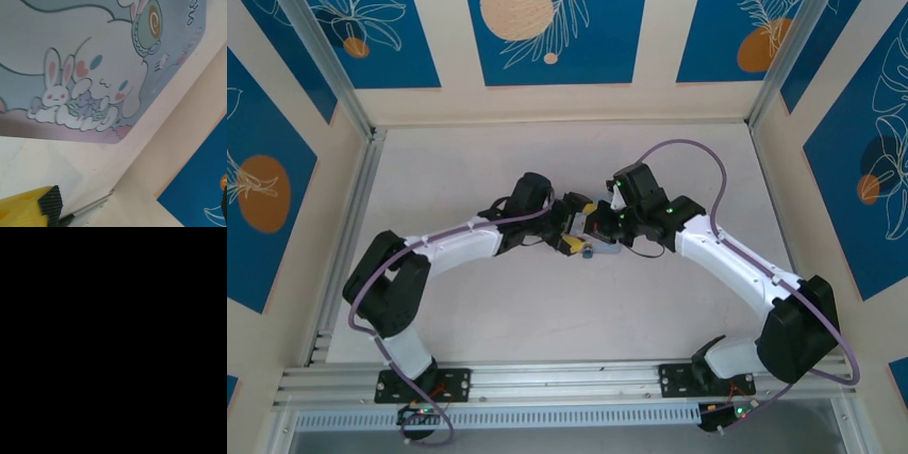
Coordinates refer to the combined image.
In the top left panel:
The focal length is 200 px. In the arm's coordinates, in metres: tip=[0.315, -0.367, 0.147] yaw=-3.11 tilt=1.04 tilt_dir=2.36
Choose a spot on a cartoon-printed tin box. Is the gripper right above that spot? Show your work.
Cartoon-printed tin box: pixel (75, 59)
Going straight down, the gripper lands at: (67, 129)
Offset right in the picture ≈ 0.020 m
Offset up in the picture ≈ 0.036 m
Picture right, in the arm's axes = (cos(yaw), sin(yaw)) = (cos(-3.11), sin(-3.11)) = (-1.000, -0.032)
Picture up, in the arm's axes = (-sin(yaw), cos(yaw)) = (0.032, -1.000)
Move = offset right × picture right + offset up × picture up = 0.020 × (-1.000, -0.032) + 0.036 × (0.032, -1.000) = (-0.019, -0.037) m
Goal = tip + move = (0.315, -0.367) + (-0.019, -0.037) = (0.296, -0.404) m
Distance to move = √((-0.019)² + (-0.037)²) = 0.042 m
Lined up (within 0.02 m)? 0.042 ≥ 0.02, so no
